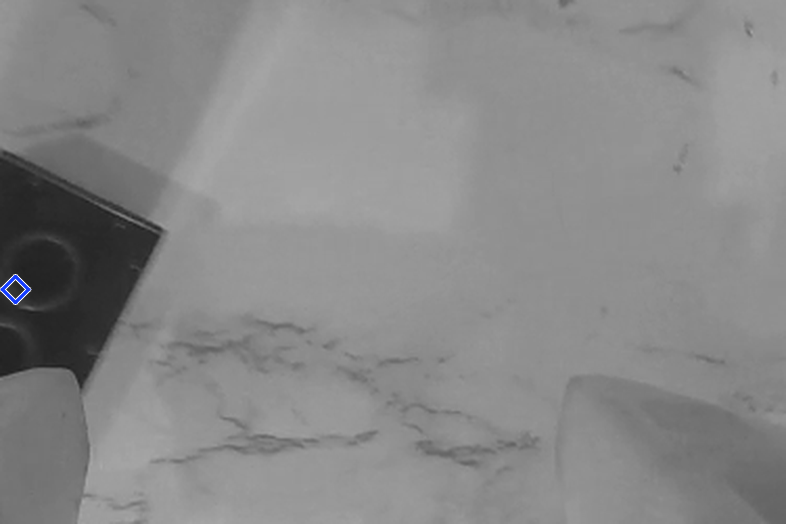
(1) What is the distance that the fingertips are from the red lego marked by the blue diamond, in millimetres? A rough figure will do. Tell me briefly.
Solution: Something like 69mm.
